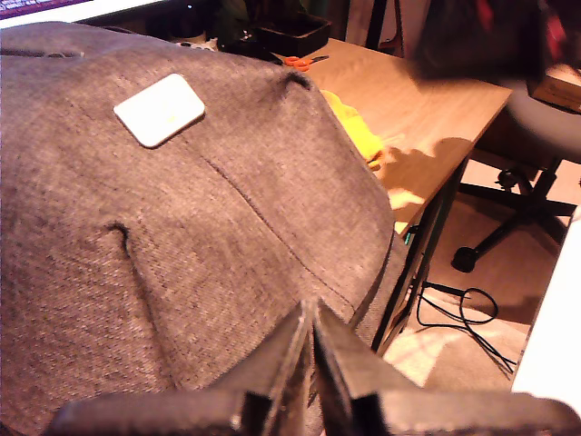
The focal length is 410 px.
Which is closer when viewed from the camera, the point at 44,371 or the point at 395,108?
the point at 44,371

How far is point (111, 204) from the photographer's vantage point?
6.81 inches

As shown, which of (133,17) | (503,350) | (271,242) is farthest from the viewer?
(503,350)

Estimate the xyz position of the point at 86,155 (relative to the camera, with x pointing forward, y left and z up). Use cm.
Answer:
(18.9, 9.6, 3.1)

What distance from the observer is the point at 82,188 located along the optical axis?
0.177 metres

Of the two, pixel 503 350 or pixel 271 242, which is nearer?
pixel 271 242

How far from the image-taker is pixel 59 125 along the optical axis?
195mm

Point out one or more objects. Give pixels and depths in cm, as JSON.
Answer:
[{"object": "backpack", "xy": [182, 228], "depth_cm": 18.5}, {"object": "black tray", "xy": [290, 31], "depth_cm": 80.4}, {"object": "socks", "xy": [359, 127], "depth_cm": 55.2}]

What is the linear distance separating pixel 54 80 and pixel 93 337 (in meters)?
0.136

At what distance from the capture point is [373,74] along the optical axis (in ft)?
2.540

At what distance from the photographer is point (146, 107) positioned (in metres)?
0.221

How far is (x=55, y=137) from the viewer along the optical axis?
190mm

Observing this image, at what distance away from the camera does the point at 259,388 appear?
80 millimetres

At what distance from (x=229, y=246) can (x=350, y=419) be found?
0.442 ft

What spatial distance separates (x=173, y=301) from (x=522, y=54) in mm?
272

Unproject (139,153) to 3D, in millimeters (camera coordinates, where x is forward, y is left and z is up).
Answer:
(204, 78, 34)

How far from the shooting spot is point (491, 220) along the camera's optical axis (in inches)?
68.18

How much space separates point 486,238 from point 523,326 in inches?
14.04
